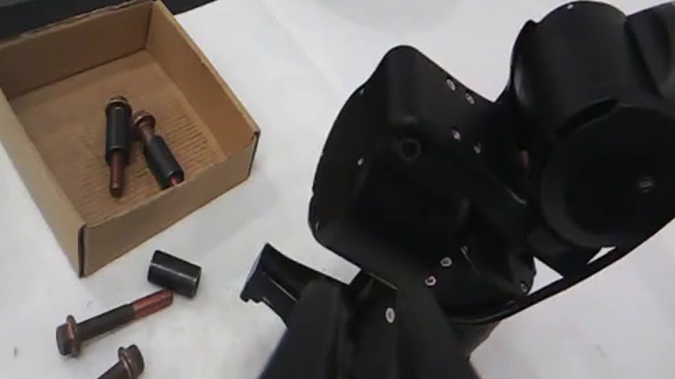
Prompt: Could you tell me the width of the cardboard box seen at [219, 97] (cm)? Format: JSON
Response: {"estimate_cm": 14.8}

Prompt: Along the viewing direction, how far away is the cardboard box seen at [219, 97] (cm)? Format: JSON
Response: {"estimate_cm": 49.3}

